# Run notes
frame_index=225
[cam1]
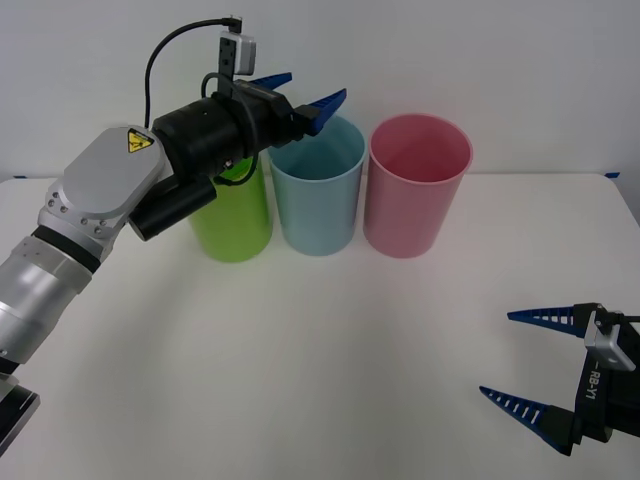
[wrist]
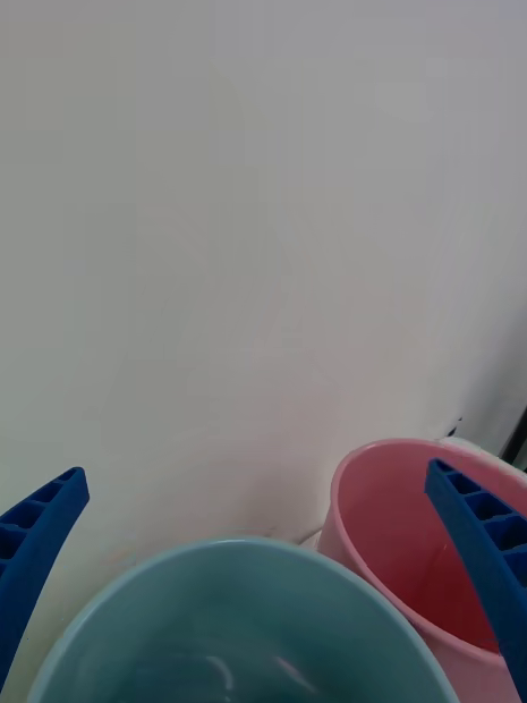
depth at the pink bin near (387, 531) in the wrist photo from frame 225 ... 36.9 cm.
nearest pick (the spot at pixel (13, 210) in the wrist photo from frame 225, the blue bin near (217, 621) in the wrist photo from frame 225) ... The spot at pixel (13, 210) in the wrist photo from frame 225.
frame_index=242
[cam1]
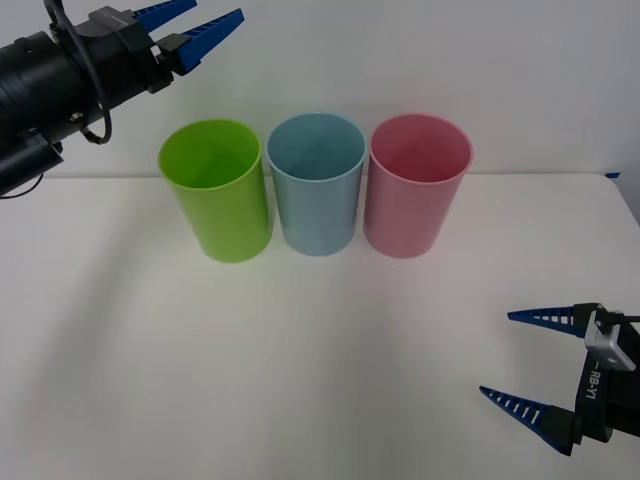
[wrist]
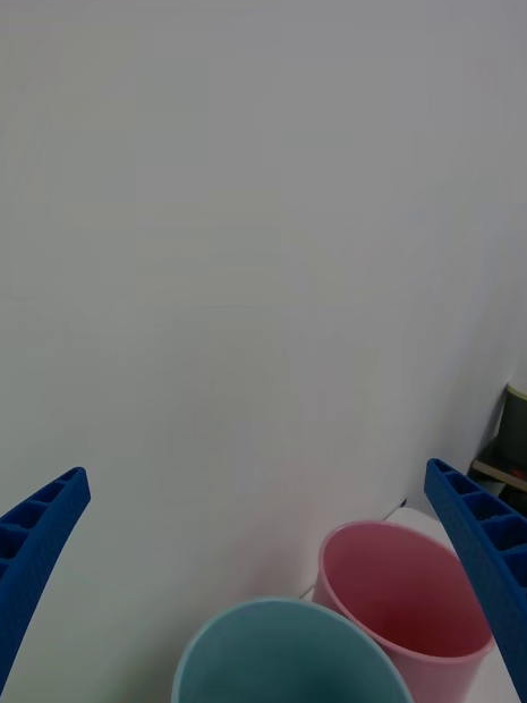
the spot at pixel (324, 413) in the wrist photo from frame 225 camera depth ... 43.6 cm.
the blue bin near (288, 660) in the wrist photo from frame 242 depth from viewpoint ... 38.1 cm.
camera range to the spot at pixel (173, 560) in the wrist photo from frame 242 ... 41.2 cm.
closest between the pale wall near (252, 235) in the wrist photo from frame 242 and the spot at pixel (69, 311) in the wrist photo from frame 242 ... The spot at pixel (69, 311) in the wrist photo from frame 242.
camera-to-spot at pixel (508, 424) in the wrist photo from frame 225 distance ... 113.5 cm.
